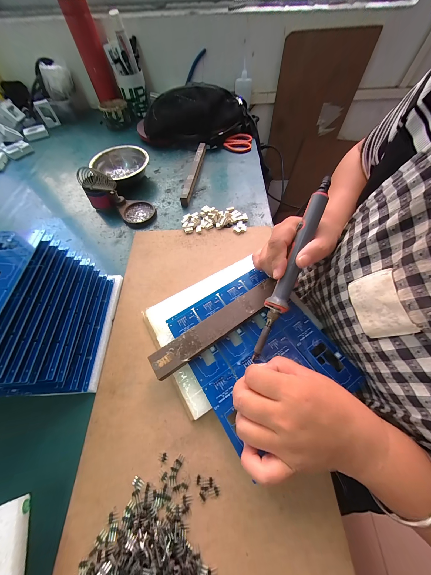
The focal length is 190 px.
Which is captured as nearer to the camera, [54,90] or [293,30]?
[293,30]

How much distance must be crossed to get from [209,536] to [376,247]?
1.037ft

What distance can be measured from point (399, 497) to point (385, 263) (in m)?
0.185

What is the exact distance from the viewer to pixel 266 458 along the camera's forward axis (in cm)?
16.2

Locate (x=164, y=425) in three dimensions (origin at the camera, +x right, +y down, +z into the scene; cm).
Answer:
(-5.9, 15.9, 22.3)

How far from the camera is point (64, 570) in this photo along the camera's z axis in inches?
6.73

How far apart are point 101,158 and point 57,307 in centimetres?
38.2

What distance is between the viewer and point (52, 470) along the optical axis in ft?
0.673

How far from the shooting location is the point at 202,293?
0.284 m

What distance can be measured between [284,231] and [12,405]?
0.390 m

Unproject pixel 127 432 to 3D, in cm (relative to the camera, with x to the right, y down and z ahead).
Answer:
(-10.0, 16.5, 22.0)

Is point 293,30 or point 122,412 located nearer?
point 122,412

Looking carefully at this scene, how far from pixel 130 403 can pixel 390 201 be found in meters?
0.352

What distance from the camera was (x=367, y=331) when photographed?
18.2cm

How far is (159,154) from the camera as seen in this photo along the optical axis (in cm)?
50.0

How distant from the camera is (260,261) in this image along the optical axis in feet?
0.850

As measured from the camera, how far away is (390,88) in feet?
1.871

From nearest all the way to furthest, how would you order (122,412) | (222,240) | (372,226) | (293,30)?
(372,226)
(122,412)
(222,240)
(293,30)

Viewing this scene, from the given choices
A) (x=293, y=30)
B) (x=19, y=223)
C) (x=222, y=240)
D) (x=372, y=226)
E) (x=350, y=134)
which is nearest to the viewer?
(x=372, y=226)

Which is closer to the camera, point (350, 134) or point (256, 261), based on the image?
point (256, 261)

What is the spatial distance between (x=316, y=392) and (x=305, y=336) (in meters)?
0.089

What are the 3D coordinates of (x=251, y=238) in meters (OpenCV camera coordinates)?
(0.068, -0.093, 0.363)

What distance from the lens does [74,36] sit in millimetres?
483
